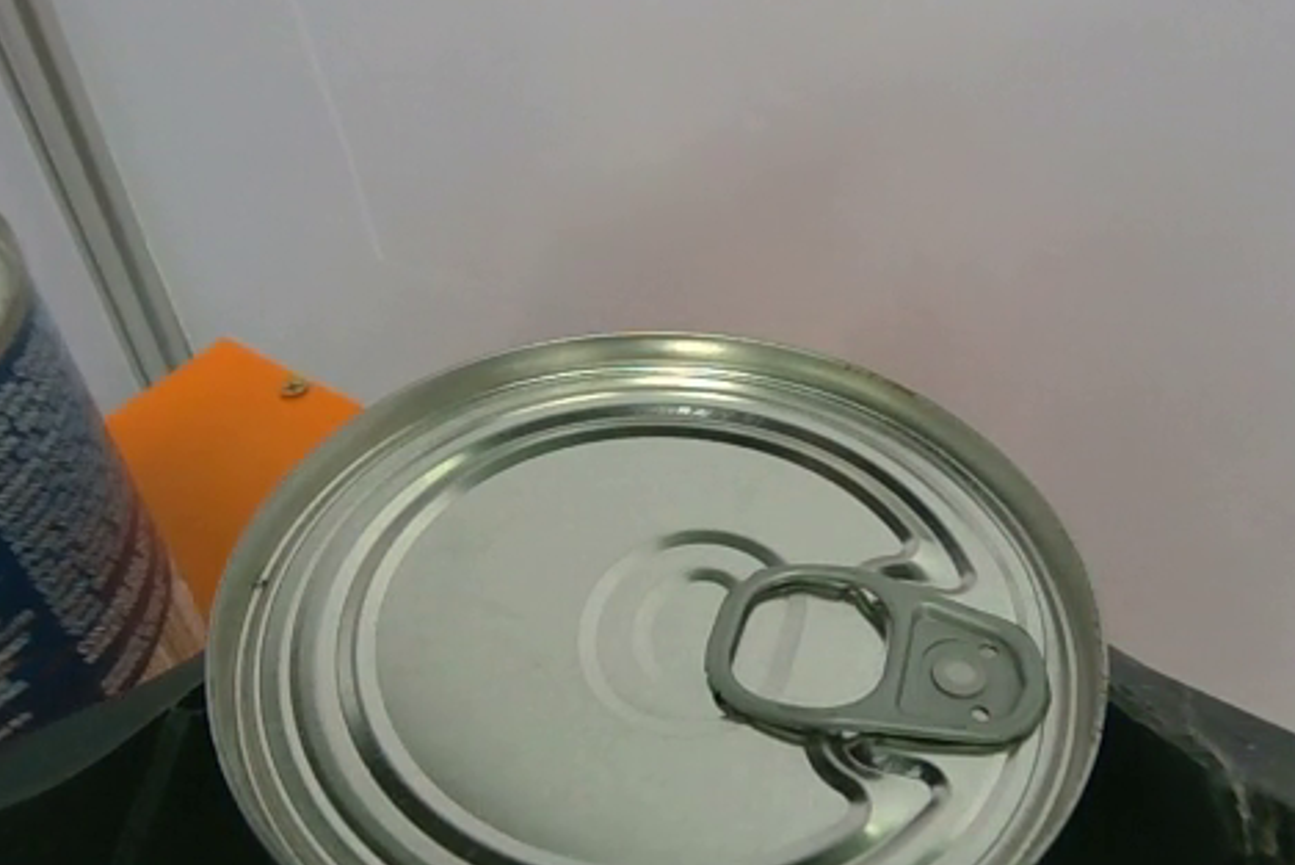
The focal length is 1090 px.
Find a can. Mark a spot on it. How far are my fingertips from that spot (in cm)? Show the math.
Where the fingertips would meet: pixel (662, 607), depth: about 14.9 cm
Can: pixel (661, 667), depth: about 9.6 cm
Ahead = object depth - fingertip depth = 9.6 - 14.9 = -5.3 cm
Right of the fingertips: about 0.0 cm
Down from the fingertips: about -0.1 cm
Total distance = sqrt(ahead^2 + right^2 + down^2) = sqrt((-5.3)^2 + 0.0^2 + (-0.1)^2) = 5.3 cm
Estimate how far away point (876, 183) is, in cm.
36.6
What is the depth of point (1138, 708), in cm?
9.7
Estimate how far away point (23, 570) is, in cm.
15.3
